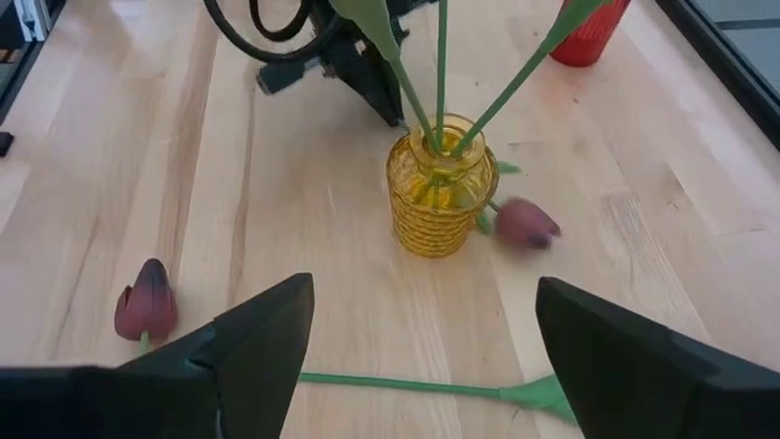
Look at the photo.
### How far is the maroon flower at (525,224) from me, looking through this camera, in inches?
11.8 inches

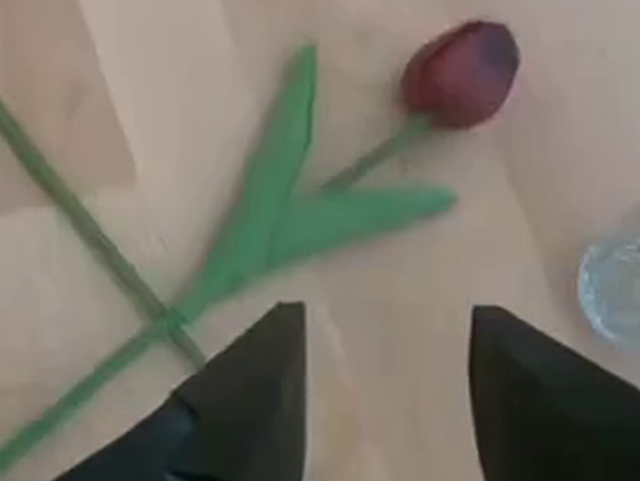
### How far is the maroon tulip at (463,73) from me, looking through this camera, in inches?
10.3 inches

